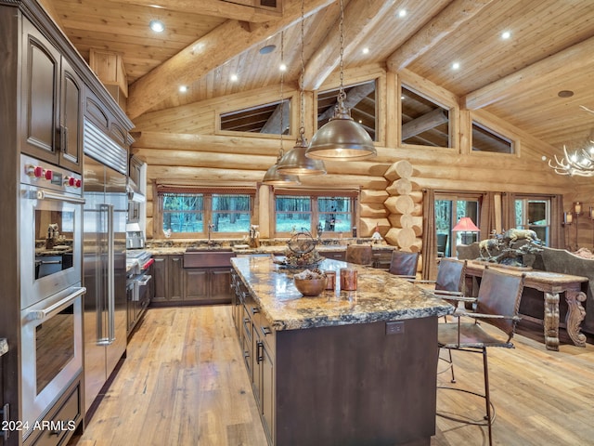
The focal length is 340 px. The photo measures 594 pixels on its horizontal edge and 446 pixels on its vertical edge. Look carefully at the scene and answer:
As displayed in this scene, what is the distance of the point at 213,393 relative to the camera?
2.70m

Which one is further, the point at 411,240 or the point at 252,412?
the point at 411,240

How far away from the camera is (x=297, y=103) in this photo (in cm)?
668

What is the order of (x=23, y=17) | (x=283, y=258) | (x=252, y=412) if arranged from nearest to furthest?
(x=23, y=17) < (x=252, y=412) < (x=283, y=258)

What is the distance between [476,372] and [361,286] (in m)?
1.60

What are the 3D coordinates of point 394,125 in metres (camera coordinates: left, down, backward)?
(-2.10, -2.08, -7.23)

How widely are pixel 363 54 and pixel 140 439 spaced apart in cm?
671

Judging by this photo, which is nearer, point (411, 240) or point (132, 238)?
point (132, 238)

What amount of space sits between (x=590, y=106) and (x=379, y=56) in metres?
4.53

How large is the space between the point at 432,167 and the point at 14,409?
752cm

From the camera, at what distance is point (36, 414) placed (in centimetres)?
156

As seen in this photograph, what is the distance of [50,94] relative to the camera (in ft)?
5.61

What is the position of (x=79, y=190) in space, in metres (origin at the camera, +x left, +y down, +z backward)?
(1.33, -0.20, -2.06)

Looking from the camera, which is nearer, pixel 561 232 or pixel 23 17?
pixel 23 17

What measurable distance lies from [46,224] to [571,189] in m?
10.5

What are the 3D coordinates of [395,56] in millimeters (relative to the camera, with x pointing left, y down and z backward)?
(-1990, -3355, -6773)

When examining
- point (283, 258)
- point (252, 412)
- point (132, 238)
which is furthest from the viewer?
point (132, 238)

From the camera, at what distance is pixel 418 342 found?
74.7 inches

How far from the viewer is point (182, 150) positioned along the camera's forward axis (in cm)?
591

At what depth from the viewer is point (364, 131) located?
2.46 meters

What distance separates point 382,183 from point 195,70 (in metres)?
4.34

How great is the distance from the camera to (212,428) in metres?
2.24

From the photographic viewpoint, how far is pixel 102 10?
343 cm
